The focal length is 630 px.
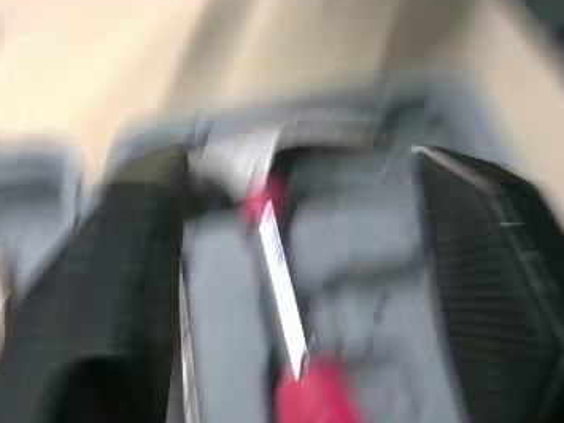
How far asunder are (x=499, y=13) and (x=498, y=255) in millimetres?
192

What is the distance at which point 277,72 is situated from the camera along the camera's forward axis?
0.764 ft

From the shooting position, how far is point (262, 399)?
0.154 m

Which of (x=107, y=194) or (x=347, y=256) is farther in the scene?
(x=347, y=256)

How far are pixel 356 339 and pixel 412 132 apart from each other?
0.228 feet

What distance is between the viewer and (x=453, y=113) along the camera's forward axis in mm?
192

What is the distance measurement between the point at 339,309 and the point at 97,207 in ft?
0.323

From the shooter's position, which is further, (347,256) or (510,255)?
(347,256)

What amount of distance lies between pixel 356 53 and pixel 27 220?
131 mm

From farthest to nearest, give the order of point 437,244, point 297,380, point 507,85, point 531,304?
point 507,85 → point 297,380 → point 437,244 → point 531,304

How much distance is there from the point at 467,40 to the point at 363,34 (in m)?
0.039

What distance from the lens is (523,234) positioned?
2.75 inches

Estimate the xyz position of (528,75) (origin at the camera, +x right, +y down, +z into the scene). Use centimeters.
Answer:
(8.6, -4.8, 21.6)

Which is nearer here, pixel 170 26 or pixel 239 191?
pixel 239 191

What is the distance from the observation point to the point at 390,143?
0.194 meters

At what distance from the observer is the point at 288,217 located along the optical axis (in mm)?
180

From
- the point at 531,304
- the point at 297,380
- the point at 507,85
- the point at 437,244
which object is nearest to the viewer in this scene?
the point at 531,304

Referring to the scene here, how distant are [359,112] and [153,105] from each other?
8.0 cm

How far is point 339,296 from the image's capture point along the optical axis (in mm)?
167

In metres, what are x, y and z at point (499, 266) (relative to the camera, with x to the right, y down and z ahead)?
(0.025, 0.006, 0.071)

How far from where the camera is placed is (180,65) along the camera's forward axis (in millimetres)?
240

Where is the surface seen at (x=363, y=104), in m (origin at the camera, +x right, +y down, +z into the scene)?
(0.026, -0.035, 0.200)

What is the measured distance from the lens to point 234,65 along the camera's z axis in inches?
9.34
